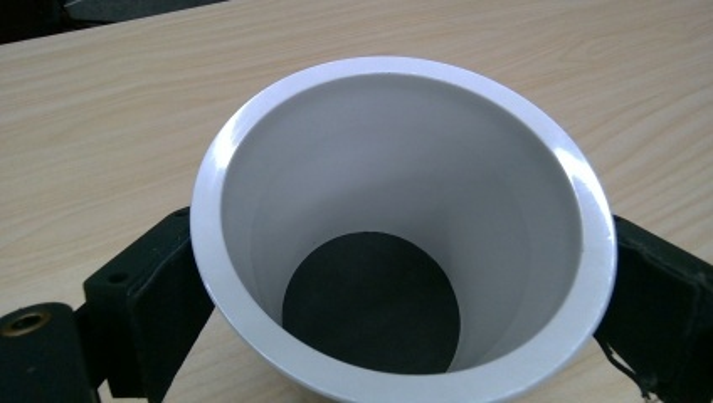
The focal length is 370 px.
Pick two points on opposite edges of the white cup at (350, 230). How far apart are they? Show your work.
True size ≈ 7.8 cm
Edge pixels: (192, 230), (612, 230)
Apparent size = 612 - 192 = 420 px
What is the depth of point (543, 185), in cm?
8.0
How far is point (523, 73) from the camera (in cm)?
25.5
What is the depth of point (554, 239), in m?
0.075
